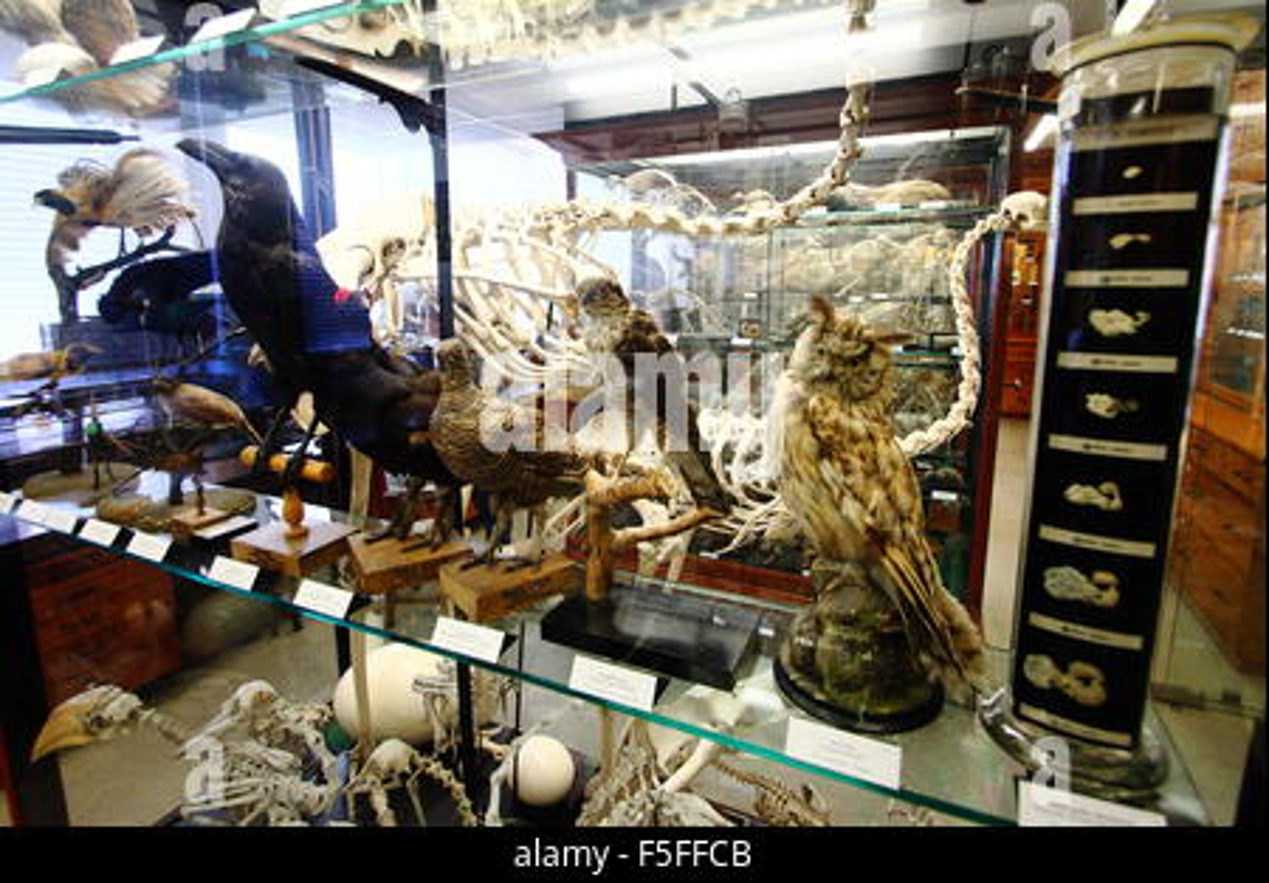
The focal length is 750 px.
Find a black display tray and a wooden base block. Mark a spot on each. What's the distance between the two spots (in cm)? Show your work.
Black display tray: at (658, 633), depth: about 64.9 cm
Wooden base block: at (506, 585), depth: about 69.1 cm
Difference across the image: about 14.3 cm
Depth difference = 69.1 - 64.9 = 4.2 cm
Straight-line distance = sqrt(difference across the image^2 + depth difference^2) = sqrt(14.3^2 + 4.2^2) = 14.9 cm
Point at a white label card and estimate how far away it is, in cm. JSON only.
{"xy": [1075, 811], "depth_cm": 46.2}
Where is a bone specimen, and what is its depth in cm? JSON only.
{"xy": [1081, 585], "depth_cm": 47.5}
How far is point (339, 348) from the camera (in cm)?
76.5
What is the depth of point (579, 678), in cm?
61.3
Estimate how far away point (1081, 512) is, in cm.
47.3
